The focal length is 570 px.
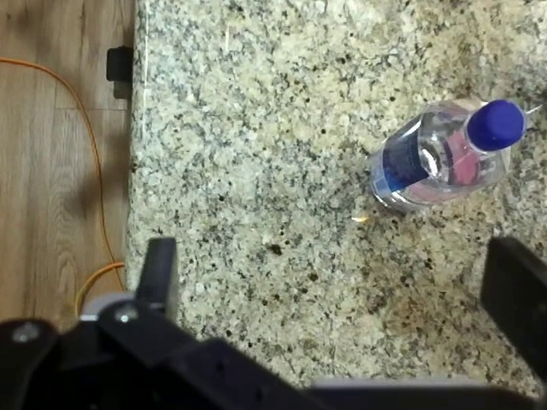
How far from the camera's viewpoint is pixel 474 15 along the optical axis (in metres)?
0.57

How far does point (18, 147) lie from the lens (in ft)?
4.35

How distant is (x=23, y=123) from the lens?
4.383 ft

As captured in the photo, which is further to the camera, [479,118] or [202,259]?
[202,259]

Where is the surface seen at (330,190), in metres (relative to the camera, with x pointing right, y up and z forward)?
(0.052, 0.013, 0.529)

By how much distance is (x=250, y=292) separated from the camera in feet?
1.66

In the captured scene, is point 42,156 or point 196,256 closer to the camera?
point 196,256

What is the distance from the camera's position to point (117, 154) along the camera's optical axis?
134.8 centimetres

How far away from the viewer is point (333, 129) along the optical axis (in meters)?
0.54

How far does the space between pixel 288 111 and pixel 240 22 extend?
0.322 feet

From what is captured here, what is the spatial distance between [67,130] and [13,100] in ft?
0.50

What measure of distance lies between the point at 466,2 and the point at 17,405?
0.59m

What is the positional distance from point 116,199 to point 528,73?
98.8 centimetres

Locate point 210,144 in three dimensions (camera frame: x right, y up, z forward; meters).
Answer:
(-0.059, 0.056, 0.520)

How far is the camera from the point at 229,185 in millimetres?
517

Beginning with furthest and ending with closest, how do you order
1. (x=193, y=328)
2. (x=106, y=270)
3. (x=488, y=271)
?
1. (x=106, y=270)
2. (x=193, y=328)
3. (x=488, y=271)

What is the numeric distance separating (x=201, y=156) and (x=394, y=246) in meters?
0.20

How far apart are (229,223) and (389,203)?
143 millimetres

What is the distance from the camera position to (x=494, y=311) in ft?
0.53

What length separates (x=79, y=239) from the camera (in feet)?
4.29

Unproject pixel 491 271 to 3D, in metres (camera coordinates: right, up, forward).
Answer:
(0.060, -0.019, 0.164)

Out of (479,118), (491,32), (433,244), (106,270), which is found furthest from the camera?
(106,270)

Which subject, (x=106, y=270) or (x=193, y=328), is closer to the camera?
(x=193, y=328)
